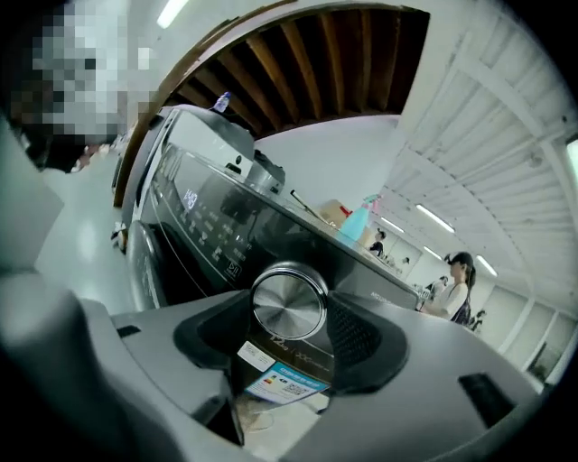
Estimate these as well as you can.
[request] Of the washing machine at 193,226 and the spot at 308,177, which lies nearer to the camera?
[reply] The washing machine at 193,226.
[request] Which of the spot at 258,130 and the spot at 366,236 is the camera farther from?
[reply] The spot at 258,130.
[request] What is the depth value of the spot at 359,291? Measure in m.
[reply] Roughly 0.108 meters.
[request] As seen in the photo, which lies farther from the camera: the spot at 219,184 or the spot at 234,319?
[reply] The spot at 219,184.
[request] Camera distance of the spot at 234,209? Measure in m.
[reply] Roughly 0.130 meters.
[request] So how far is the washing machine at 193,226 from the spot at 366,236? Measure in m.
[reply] Roughly 1.512 meters.
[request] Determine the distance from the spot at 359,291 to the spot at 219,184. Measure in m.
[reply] Roughly 0.181 meters.
